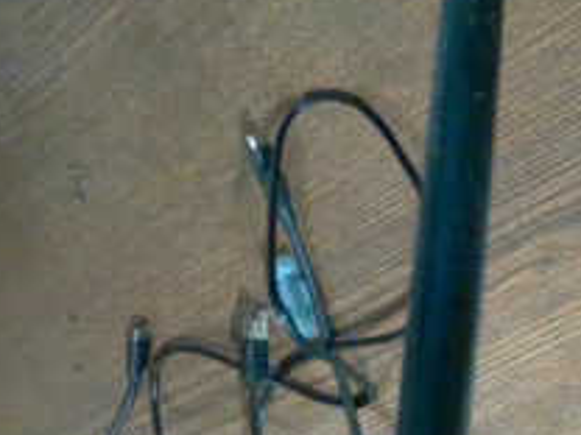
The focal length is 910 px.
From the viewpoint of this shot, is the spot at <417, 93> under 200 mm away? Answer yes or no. no
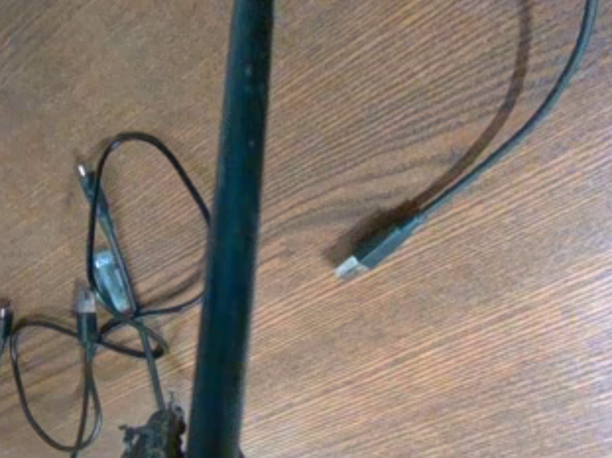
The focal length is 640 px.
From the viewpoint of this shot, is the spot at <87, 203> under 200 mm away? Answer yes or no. no
